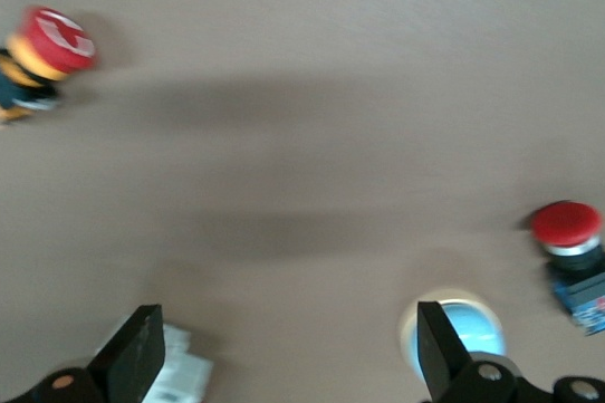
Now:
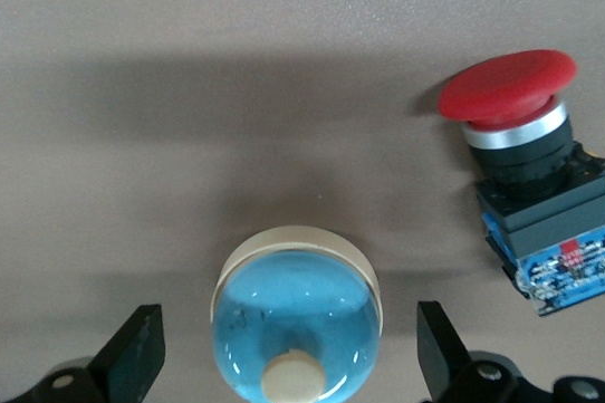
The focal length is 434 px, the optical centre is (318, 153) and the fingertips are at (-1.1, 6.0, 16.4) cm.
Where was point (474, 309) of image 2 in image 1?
[547, 331]
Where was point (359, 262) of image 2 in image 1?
[486, 309]
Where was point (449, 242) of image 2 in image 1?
[532, 295]
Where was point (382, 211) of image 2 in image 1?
[496, 280]
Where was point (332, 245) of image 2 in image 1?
[471, 299]
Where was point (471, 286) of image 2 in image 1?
[544, 318]
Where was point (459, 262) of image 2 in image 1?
[537, 306]
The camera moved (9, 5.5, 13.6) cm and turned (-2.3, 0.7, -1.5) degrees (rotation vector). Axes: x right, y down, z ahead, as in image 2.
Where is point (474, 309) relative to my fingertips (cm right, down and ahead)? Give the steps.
Match in image 1: (547, 331)
Lens distortion: small
With the camera's turn undone = (547, 331) rotated by (2.3, -0.7, 1.5) degrees = (532, 316)
Disparity in x = 532 - 474 = 58 px
Pixels from centre = 532 - 318 = 214 px
Depth = (focal length * move right - pixels from centre * move ahead) / disparity = (434 * 9 - 214 * 13.6) / 58 = (3906 - 2910.4) / 58 = 995.6 / 58 = 17.2 cm
Right of the camera ≈ 6.3 cm
Down from the camera ≈ 6.3 cm
Offset = (right, down, depth) - fingertips = (6.3, 6.3, 17.2) - (-1.1, 6.0, 16.4) = (7.4, 0.3, 0.8) cm
Between the fingers? no
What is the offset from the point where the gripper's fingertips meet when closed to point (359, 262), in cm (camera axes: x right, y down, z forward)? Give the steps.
Match in image 1: (486, 309)
Lens distortion: small
With the camera's turn undone = (486, 309) rotated by (2.3, -0.7, 1.5) degrees = (474, 293)
Disparity in x = 474 - 359 = 115 px
Pixels from centre = 474 - 318 = 156 px
Depth = (focal length * move right - pixels from centre * move ahead) / disparity = (434 * 9 - 156 * 13.6) / 115 = (3906 - 2121.6) / 115 = 1784.4 / 115 = 15.5 cm
Right of the camera = (x - centre x) * depth / focal length = (359 - 318) * 15.5 / 434 = 1.5 cm
Down from the camera = (y - centre y) * depth / focal length = (262 - 153) * 15.5 / 434 = 3.9 cm
Offset = (right, down, depth) - fingertips = (1.5, 3.9, 15.5) - (-1.1, 6.0, 16.4) = (2.6, -2.1, -0.9) cm
Between the fingers? no
